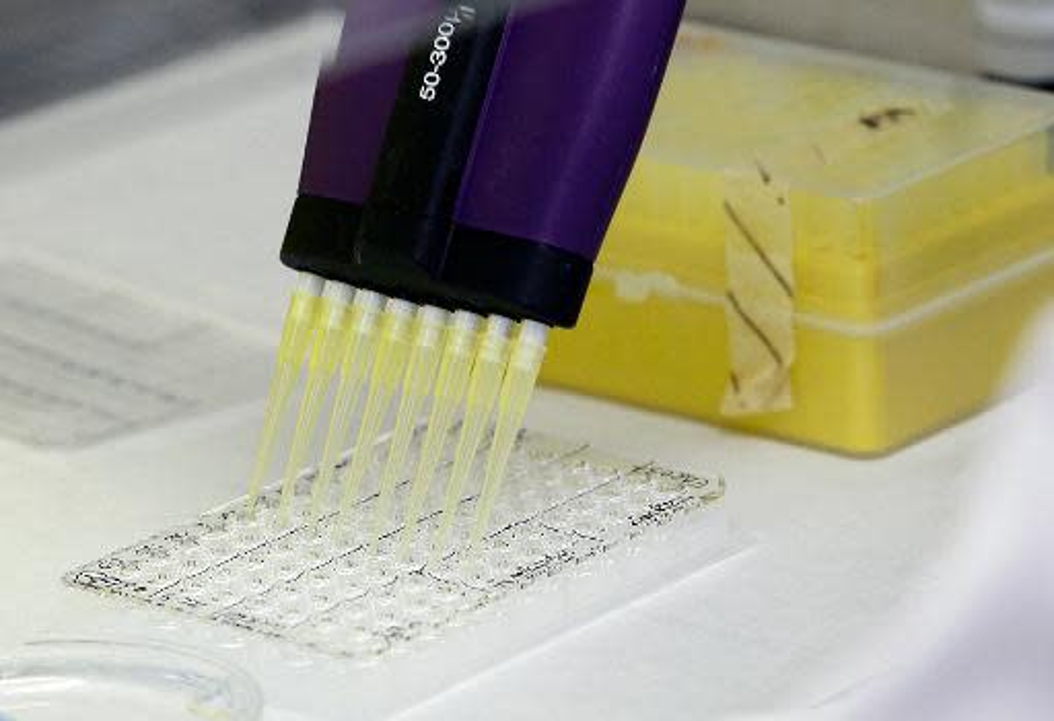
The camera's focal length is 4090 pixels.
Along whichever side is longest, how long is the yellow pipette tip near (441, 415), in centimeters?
5.4 cm
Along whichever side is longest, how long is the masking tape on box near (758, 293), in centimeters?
5.8 cm
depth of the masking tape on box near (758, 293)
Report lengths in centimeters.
96.4 cm
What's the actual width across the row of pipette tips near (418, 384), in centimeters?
5.6 cm
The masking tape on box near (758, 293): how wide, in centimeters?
1.6 cm
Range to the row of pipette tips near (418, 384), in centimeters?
88.0 cm
